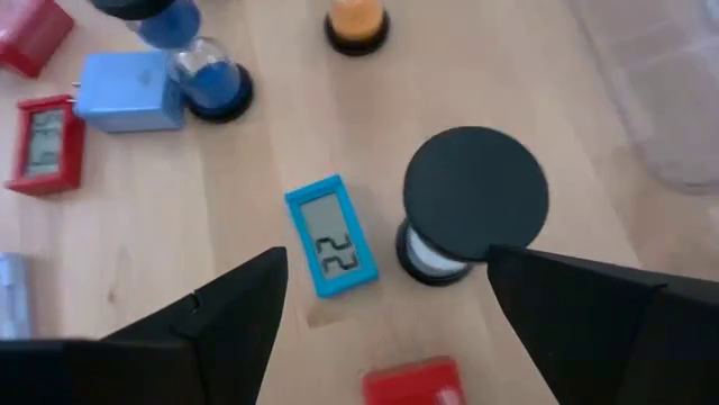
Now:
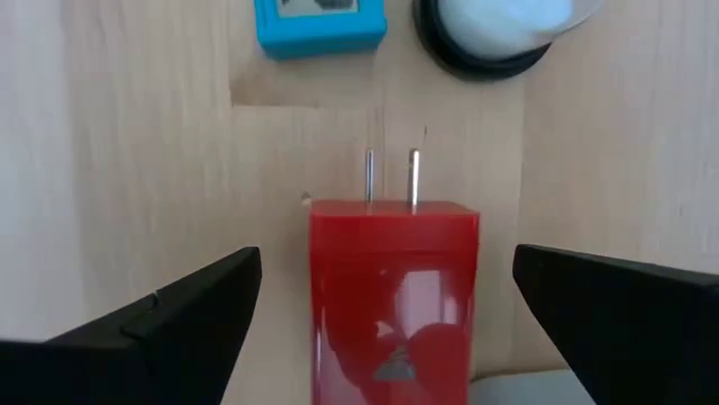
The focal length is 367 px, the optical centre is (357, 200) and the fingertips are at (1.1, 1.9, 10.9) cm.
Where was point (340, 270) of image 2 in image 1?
out of view
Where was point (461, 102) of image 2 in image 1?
[436, 299]
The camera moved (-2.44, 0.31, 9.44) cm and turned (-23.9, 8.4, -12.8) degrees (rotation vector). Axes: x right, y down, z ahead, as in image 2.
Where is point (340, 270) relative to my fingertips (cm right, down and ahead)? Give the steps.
In image 1: out of view, so can't triangulate
Depth ≈ 9.3 cm
Right of the camera = (x - centre x) × depth / focal length = (340 - 357) × 9.3 / 367 = -0.4 cm
Down from the camera = (y - centre y) × depth / focal length = (270 - 200) × 9.3 / 367 = 1.8 cm
Offset = (right, down, depth) - fingertips = (-0.4, 1.8, 9.3) - (1.1, 1.9, 10.9) = (-1.5, -0.1, -1.6) cm
Is that point where the fingertips would close? yes
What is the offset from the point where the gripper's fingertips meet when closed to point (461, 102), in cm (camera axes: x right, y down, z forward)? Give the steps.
In image 1: (436, 299)
Lens distortion: small
Corrected for the turn = (436, 299) rotated by (23.9, -8.4, 12.8) degrees = (373, 152)
Shift in x = 373 - 461 = -88 px
Pixels from centre = 373 - 357 = 16 px
Depth = (focal length × move right - pixels from centre × move ahead) / shift = (367 × (-2.44) - 16 × 9.44) / (-88) = (-895.48 - 151.04) / (-88) = -1046.52 / (-88) = 11.9 cm
Right of the camera = (x - centre x) × depth / focal length = (461 - 357) × 11.9 / 367 = 3.4 cm
Down from the camera = (y - centre y) × depth / focal length = (102 - 200) × 11.9 / 367 = -3.2 cm
Offset = (right, down, depth) - fingertips = (3.4, -3.2, 11.9) - (1.1, 1.9, 10.9) = (2.3, -5.1, 1.0) cm
Is that point where the fingertips would close? no
